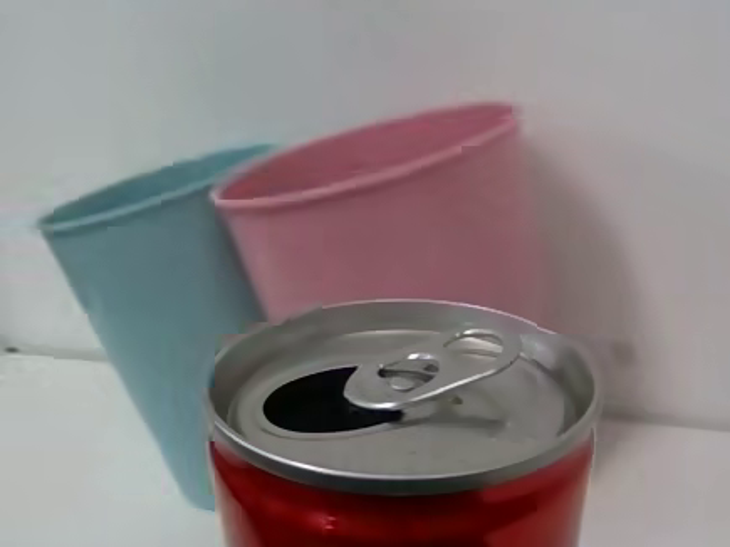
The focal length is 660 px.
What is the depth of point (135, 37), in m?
0.508
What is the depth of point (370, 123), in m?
0.434
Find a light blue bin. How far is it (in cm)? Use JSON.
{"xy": [158, 276], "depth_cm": 37.8}
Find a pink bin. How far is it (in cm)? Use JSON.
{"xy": [453, 202], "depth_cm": 28.2}
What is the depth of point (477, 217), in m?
0.292
